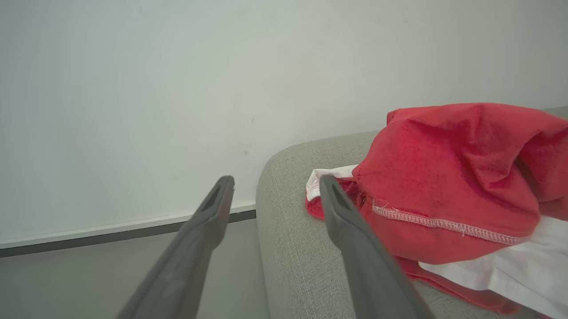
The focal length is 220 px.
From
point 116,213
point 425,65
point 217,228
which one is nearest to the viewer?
point 217,228

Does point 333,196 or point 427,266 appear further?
point 427,266

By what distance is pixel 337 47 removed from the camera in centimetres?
48.1

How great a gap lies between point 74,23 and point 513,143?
0.65 meters

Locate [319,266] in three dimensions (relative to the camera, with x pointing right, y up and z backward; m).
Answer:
(0.037, -0.100, -0.234)

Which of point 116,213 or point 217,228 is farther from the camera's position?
point 116,213

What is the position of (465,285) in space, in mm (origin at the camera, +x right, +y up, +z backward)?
(143, -89, -164)

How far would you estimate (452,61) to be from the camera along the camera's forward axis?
53.9cm

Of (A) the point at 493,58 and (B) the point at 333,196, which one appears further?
(A) the point at 493,58

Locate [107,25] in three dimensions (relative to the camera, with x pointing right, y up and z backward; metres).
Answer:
(-0.339, 0.283, -0.391)

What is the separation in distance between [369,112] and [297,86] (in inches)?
8.40

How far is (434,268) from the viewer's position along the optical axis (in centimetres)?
17.6

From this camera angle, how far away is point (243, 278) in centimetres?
56.3

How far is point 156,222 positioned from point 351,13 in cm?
74.8

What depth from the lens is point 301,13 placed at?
434 millimetres

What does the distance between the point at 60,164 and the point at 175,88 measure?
36.7 cm

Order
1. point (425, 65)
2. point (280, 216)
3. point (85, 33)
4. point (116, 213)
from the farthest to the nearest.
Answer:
point (116, 213)
point (425, 65)
point (85, 33)
point (280, 216)

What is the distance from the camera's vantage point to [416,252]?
0.16 metres

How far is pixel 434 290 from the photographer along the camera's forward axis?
185mm

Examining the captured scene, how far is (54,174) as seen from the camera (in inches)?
20.78

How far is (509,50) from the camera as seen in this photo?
1.772 feet

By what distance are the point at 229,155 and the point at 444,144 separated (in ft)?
1.64

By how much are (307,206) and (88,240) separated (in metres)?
0.77
